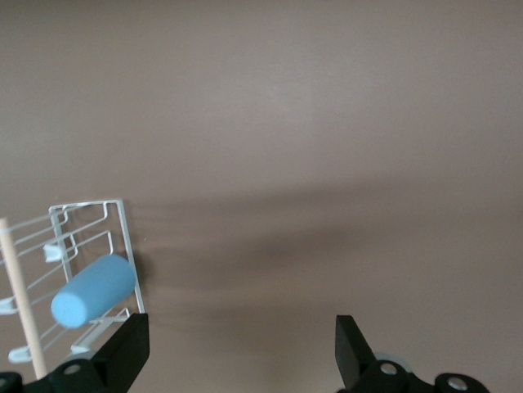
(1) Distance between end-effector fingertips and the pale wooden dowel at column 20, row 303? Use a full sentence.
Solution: The separation between the fingertips and the pale wooden dowel at column 20, row 303 measures 0.395 m.
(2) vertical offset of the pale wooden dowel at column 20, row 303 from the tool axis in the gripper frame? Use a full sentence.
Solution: In the end effector's frame, the vertical correction needed to align with the pale wooden dowel at column 20, row 303 is 0.092 m down.
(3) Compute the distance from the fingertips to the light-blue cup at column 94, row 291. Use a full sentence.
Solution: From the fingertips, the distance to the light-blue cup at column 94, row 291 comes to 0.397 m.
